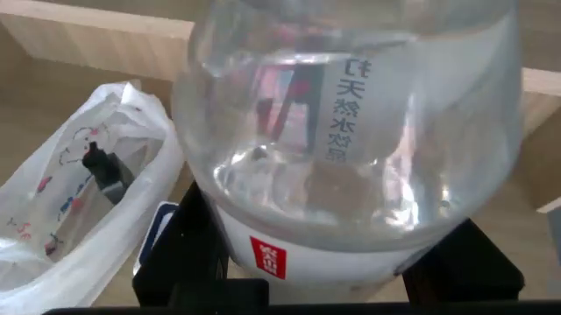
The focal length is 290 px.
Which one is more distant from the lens: the spot at [538, 85] or the spot at [157, 16]? Reply in plain English.
Answer: The farther one is the spot at [157, 16].
Tell me the distance from the camera to the spot at [552, 86]. Reply in plain English.
Answer: The depth is 11.0 in.
Compute the depth of the spot at [156, 203] in camera coordinates. Reply in plain English.
Answer: Roughly 17.6 in from the viewpoint.
What's the z-distance of the spot at [527, 30] from the camera? Reply in plain English.
Answer: It's roughly 12.9 in from the lens.
Does the camera see the spot at [44, 302] from a shorter distance than the spot at [19, 31]? Answer yes or no.
Answer: Yes
What's the straight distance from the spot at [552, 86] over to the spot at [44, 302]? Reply in plain English.
Answer: I get 23.9 in.
Estimate the distance that separates the spot at [538, 85] and the spot at [156, 203]. Reply in plain English.
Answer: Roughly 19.7 in in a straight line.
